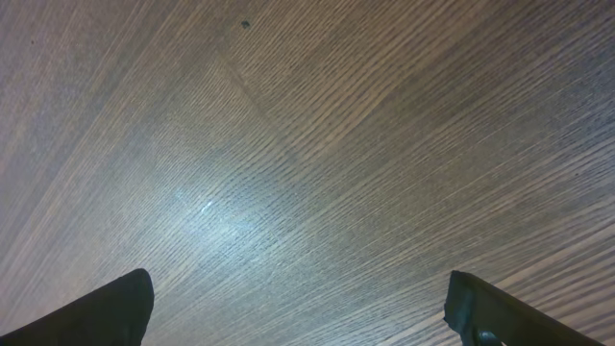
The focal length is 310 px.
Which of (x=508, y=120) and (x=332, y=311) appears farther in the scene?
(x=332, y=311)

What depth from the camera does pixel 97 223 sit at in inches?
11.02

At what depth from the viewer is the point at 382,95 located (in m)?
0.18

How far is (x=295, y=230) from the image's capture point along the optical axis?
0.700 feet

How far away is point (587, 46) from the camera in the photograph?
0.14 metres

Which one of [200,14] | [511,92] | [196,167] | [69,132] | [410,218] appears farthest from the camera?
[69,132]

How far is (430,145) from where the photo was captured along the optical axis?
0.574 ft

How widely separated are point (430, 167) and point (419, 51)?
0.211ft

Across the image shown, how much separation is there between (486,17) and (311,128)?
0.11 meters

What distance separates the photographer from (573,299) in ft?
0.54

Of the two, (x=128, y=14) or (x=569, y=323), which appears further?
(x=128, y=14)

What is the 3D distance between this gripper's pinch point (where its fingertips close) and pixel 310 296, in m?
0.14

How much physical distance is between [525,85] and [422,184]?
7.1cm

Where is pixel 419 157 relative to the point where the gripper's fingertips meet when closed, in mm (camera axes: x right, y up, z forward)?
(66, 43, 83)

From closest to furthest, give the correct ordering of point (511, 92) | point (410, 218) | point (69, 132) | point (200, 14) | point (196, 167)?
1. point (511, 92)
2. point (410, 218)
3. point (200, 14)
4. point (196, 167)
5. point (69, 132)

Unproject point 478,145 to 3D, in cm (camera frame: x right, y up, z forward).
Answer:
(9.4, 1.4, 16.7)

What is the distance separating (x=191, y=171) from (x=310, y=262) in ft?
0.36

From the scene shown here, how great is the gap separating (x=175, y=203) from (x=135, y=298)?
170mm

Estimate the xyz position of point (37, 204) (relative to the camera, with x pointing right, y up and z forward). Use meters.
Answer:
(-0.263, -0.032, 0.304)

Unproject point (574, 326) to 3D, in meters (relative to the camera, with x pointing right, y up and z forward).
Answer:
(0.146, -0.083, 0.167)

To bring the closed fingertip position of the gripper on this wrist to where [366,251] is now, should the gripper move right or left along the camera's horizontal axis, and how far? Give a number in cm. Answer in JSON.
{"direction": "right", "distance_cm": 4.0}

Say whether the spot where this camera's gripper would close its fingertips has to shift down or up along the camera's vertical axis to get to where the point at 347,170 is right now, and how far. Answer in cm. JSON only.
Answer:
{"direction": "up", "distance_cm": 3.6}

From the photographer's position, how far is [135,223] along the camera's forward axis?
0.26 metres

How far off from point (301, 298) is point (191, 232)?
0.10 meters

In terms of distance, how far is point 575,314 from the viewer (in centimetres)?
16.6

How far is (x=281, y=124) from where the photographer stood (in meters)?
0.20

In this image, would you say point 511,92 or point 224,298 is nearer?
point 511,92
